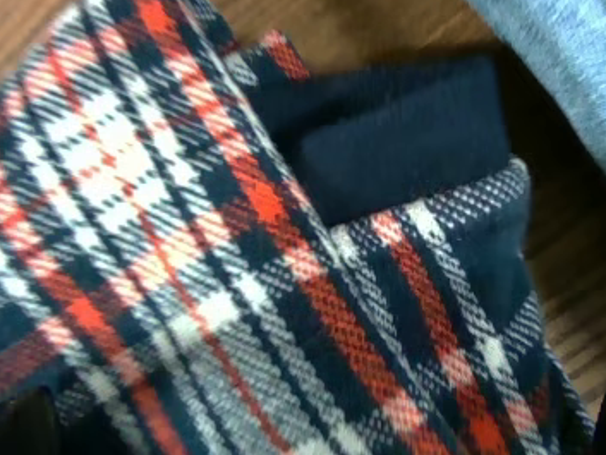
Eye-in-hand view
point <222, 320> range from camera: 90 mm
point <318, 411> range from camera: 87 mm
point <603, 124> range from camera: 80 mm
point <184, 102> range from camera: 94 mm
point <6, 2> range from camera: 148 mm
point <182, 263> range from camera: 92 mm
